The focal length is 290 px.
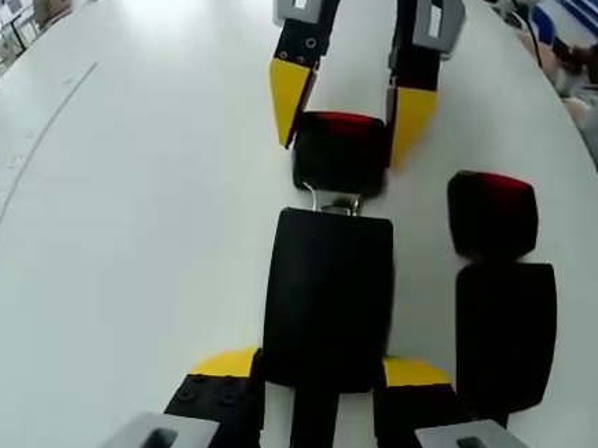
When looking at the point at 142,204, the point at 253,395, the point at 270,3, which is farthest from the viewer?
the point at 270,3

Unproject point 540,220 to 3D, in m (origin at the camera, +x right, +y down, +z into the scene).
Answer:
(0.166, -0.001, 0.149)

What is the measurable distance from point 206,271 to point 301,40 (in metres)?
0.129

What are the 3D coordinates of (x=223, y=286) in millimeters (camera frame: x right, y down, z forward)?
(-38, 31, 141)

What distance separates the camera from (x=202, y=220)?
15.6 cm

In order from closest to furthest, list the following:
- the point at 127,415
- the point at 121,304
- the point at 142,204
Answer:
the point at 127,415 → the point at 121,304 → the point at 142,204

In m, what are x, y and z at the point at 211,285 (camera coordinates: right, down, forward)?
(-0.045, 0.031, 0.141)

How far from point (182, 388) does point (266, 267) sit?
76 mm

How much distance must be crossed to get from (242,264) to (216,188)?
49 millimetres

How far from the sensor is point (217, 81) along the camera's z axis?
210mm

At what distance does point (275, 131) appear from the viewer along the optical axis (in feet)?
0.599

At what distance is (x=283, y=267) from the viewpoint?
0.115 metres

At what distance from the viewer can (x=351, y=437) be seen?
10.6 cm

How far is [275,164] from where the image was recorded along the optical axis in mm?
171

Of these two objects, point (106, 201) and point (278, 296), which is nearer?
point (278, 296)

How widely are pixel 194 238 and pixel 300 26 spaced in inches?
4.95

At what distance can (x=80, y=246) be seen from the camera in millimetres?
151

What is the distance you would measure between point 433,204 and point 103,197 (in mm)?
212

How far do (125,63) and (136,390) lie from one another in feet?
1.003

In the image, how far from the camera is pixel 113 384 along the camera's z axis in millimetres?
116

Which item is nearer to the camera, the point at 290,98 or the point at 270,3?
the point at 290,98

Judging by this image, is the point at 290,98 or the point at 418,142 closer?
the point at 290,98

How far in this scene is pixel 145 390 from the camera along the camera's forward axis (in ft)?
0.380
